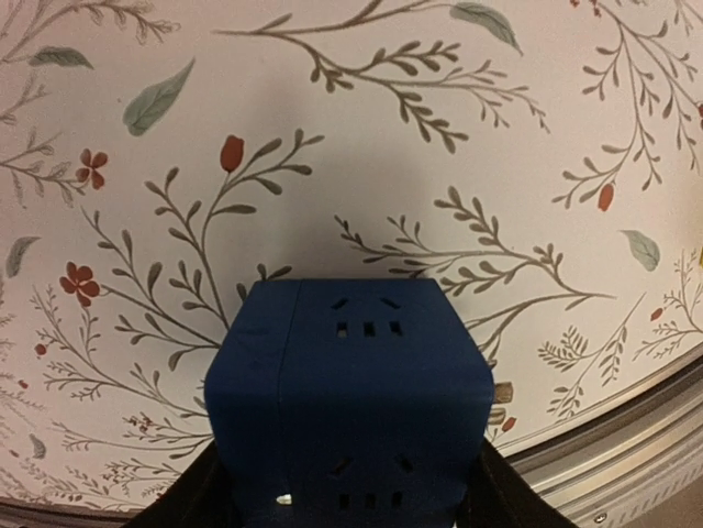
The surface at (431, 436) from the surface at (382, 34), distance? 4.3 inches
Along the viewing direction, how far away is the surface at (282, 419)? 2.7 inches
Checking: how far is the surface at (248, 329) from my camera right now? 3.5 inches
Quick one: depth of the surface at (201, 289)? 4.9 inches
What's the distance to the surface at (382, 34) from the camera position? 3.9 inches
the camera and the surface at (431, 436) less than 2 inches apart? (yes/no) no
